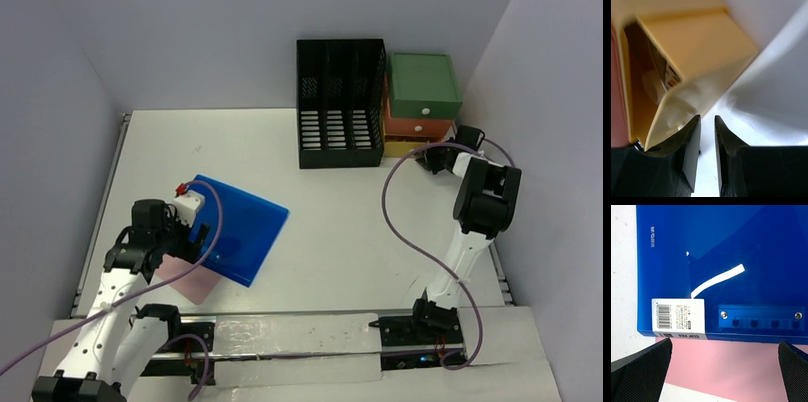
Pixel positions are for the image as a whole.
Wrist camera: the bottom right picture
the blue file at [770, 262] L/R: Right
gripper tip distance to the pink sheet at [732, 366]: 10.7 centimetres
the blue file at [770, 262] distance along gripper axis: 10.6 centimetres
